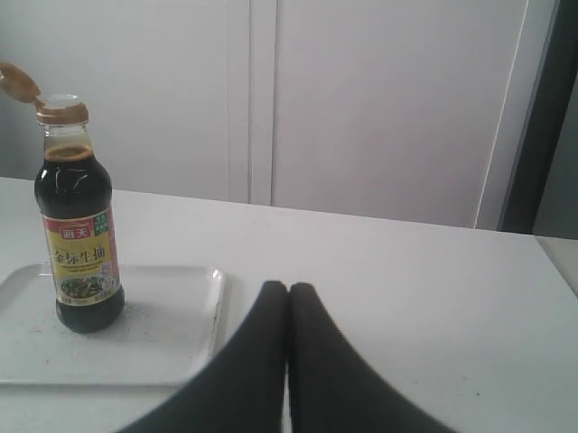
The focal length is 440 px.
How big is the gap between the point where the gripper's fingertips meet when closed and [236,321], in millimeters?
392

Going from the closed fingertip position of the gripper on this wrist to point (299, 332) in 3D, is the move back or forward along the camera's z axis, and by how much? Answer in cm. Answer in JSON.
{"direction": "back", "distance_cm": 3.1}

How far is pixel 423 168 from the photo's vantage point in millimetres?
1144

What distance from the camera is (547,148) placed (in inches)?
41.90

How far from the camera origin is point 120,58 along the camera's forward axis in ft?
3.901

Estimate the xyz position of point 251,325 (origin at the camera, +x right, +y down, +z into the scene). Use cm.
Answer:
(-0.7, 2.6, 9.1)

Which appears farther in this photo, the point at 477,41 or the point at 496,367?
the point at 477,41

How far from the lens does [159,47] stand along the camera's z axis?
1158mm

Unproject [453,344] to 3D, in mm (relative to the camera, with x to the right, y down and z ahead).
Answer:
(175, 155, 474)

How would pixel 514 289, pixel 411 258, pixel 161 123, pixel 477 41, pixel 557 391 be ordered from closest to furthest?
pixel 557 391 < pixel 514 289 < pixel 411 258 < pixel 477 41 < pixel 161 123

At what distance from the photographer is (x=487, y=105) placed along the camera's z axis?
105.6cm

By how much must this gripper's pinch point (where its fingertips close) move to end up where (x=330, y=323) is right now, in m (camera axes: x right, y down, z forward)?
(0.010, -0.006, -0.027)

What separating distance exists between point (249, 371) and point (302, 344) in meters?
0.014

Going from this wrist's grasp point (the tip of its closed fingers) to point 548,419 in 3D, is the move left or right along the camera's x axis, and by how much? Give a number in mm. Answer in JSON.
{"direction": "right", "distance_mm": 228}

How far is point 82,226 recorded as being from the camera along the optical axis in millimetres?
418

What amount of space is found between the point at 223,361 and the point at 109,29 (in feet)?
4.146

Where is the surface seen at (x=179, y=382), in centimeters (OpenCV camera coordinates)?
(-9.8, 16.8, 40.6)

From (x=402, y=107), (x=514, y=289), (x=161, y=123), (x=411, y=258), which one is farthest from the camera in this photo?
(x=161, y=123)

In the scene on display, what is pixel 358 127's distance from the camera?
1135mm

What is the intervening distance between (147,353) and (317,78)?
0.832m

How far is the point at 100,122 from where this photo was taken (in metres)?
1.275

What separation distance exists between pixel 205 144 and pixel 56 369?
0.878 m

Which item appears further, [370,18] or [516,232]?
[516,232]

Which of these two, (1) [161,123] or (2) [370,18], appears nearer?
(2) [370,18]

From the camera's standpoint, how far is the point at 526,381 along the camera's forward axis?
0.431 meters

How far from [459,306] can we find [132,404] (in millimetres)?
372

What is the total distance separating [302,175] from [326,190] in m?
0.077
